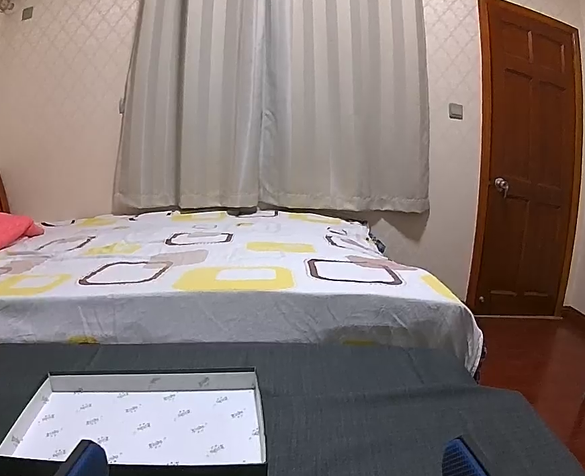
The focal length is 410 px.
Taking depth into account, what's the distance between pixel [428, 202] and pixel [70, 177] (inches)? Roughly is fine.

About 80 inches apart.

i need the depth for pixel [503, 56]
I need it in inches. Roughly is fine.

84 inches or so.

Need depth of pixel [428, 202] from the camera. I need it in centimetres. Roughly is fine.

Somewhere near 222 centimetres.

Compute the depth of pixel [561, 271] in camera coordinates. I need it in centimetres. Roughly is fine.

Estimated at 239 centimetres.

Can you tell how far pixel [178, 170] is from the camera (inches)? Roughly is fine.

Roughly 84 inches from the viewpoint.

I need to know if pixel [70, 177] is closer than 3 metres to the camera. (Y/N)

Y.

